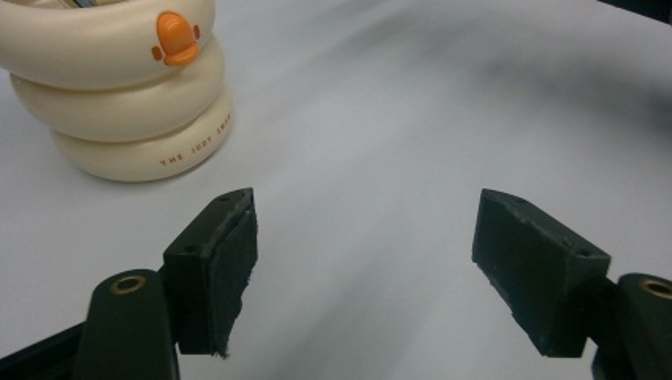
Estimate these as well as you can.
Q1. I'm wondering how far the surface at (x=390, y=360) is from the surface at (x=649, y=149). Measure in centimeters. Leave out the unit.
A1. 28

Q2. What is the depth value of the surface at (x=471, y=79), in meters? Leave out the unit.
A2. 0.31

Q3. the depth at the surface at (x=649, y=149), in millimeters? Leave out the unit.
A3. 272

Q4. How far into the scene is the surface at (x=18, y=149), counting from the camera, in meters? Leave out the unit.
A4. 0.21

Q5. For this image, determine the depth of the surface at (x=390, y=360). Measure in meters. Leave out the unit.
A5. 0.16

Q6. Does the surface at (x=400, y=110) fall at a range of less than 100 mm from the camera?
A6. No.

